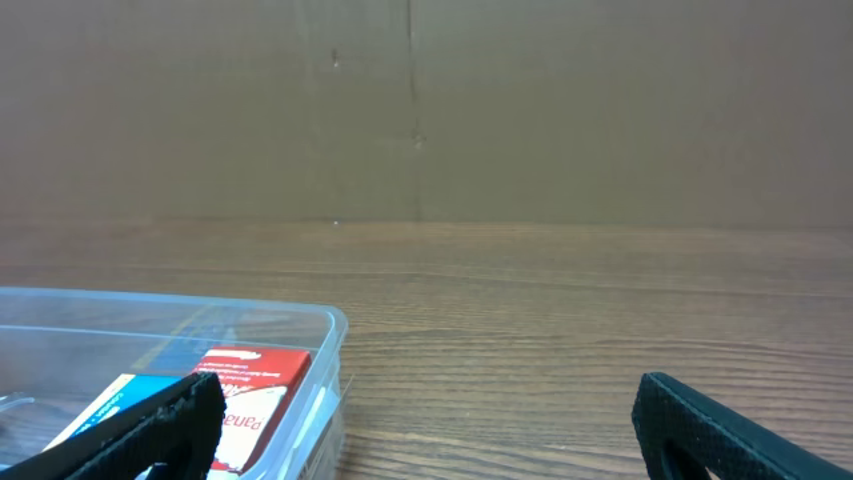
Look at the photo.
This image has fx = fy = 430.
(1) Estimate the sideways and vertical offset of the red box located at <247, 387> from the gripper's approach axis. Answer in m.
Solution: Move 0.102 meters to the left and 0.111 meters down.
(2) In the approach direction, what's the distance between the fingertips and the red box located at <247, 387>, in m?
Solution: The red box located at <247, 387>: 0.118 meters.
